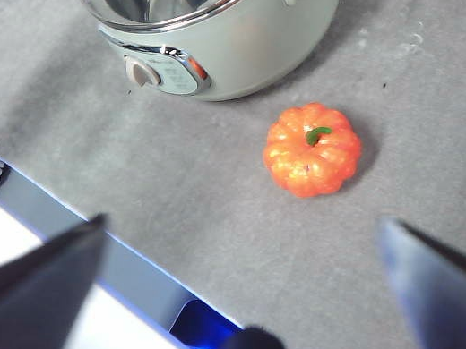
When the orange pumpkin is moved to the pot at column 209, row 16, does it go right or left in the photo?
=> left
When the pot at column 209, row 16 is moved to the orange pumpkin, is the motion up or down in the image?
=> down
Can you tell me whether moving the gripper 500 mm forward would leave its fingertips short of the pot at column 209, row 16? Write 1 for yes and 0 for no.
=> 0
